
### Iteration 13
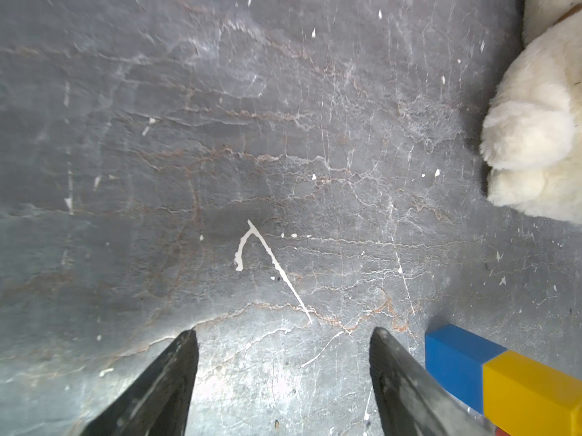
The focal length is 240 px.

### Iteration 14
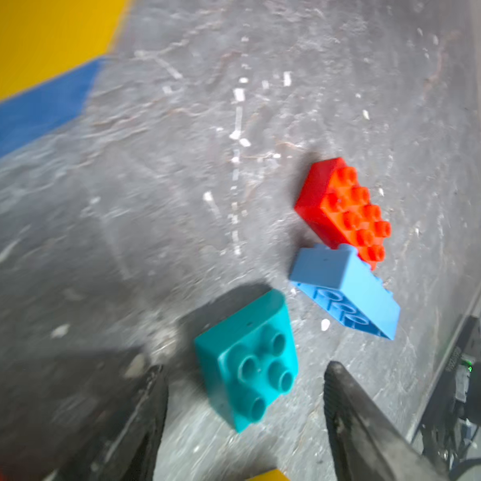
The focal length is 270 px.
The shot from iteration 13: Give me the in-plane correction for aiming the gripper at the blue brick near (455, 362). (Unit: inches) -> Slide 4.7 inches to the right and 3.0 inches down.
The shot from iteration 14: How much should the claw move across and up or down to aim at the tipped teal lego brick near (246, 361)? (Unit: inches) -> Shift 0.0 inches to the right and 0.2 inches up.
